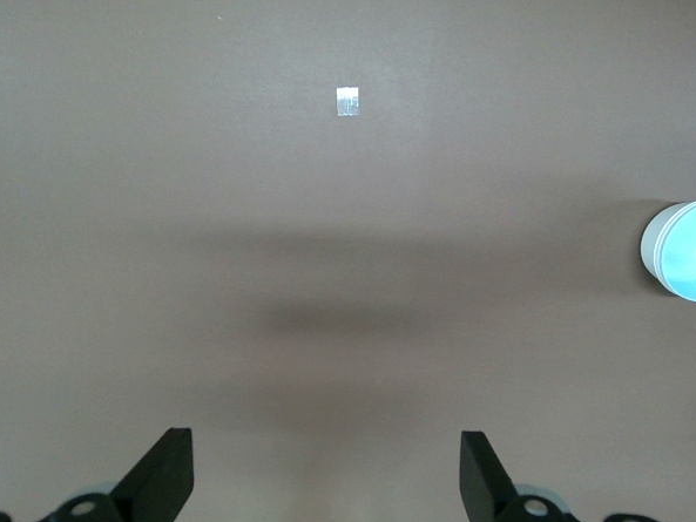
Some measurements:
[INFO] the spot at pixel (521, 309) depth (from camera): 57.0 cm
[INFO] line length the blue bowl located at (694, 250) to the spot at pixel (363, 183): 41.1 cm
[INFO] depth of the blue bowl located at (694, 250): 54.0 cm
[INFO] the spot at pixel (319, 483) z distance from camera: 62.6 cm
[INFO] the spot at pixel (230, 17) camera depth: 49.1 cm
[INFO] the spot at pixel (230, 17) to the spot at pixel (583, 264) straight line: 50.1 cm
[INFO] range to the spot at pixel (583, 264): 55.7 cm
